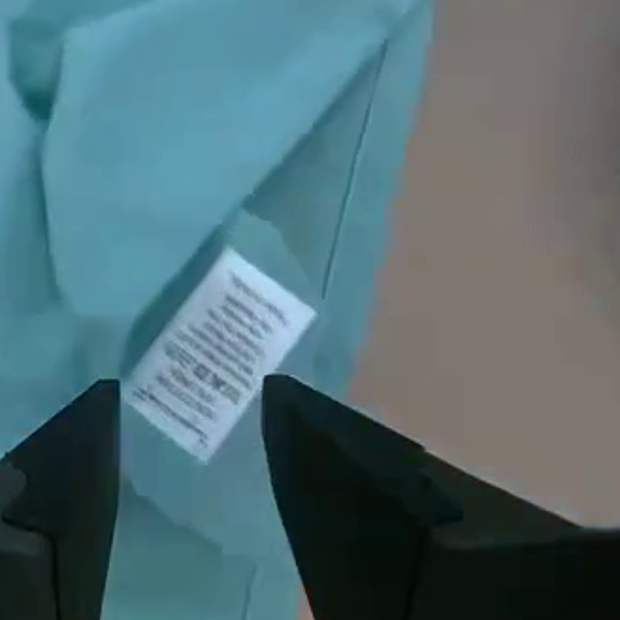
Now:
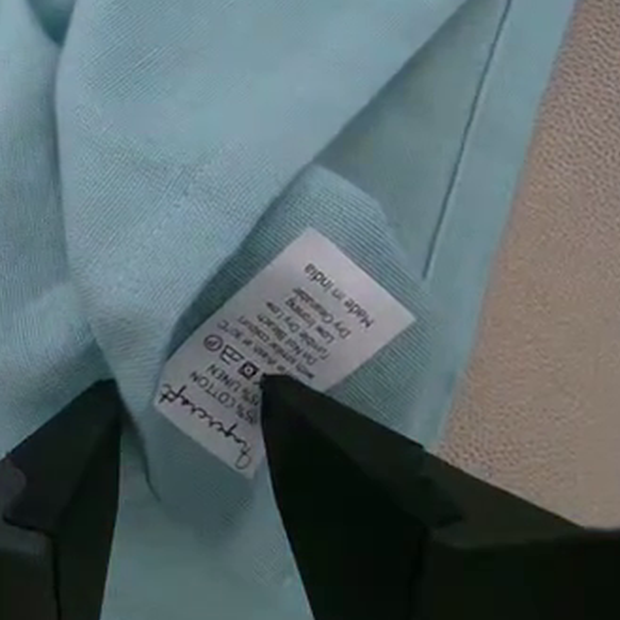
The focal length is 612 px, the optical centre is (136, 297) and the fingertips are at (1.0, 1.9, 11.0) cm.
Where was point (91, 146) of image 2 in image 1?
[71, 194]
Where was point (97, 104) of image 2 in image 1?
[75, 164]
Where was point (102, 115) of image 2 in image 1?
[80, 172]
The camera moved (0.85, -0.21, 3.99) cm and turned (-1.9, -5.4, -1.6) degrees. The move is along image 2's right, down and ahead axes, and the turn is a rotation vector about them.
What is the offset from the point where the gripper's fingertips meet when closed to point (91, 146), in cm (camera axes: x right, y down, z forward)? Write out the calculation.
Match in image 1: (71, 194)
Lens distortion: small
With the camera's turn undone = (71, 194) rotated by (1.9, 5.4, 1.6) degrees = (132, 173)
Parallax in x = 132 - 91 = 41 px
Pixels from centre = 132 - 136 = -4 px
Depth = (focal length * move right - pixels from centre * move ahead) / parallax = (612 * 0.85 - (-4) * 3.99) / 41 = (520.2 - (-15.96)) / 41 = 536.16 / 41 = 13.1 cm
Right of the camera = (x - centre x) * depth / focal length = (91 - 136) * 13.1 / 612 = -1.0 cm
Down from the camera = (y - centre y) * depth / focal length = (146 - 297) * 13.1 / 612 = -3.2 cm
From the fingertips = (right, down, depth) - fingertips = (-1.0, -3.2, 13.1) - (1.0, 1.9, 11.0) = (-2.0, -5.1, 2.1) cm
Would the fingertips close on that exact spot? no
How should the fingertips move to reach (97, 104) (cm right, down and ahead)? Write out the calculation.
Match in image 1: (75, 164)
Lens distortion: small
With the camera's turn undone = (75, 164) rotated by (1.9, 5.4, 1.6) degrees = (137, 142)
Parallax in x = 137 - 97 = 40 px
Pixels from centre = 137 - 136 = 1 px
Depth = (focal length * move right - pixels from centre * move ahead) / parallax = (612 * 0.85 - 1 * 3.99) / 40 = (520.2 - 3.99) / 40 = 516.21 / 40 = 12.9 cm
Right of the camera = (x - centre x) * depth / focal length = (97 - 136) * 12.9 / 612 = -0.8 cm
Down from the camera = (y - centre y) * depth / focal length = (104 - 297) * 12.9 / 612 = -4.1 cm
From the fingertips = (right, down, depth) - fingertips = (-0.8, -4.1, 12.9) - (1.0, 1.9, 11.0) = (-1.8, -6.0, 1.9) cm
Would the fingertips close on that exact spot? no
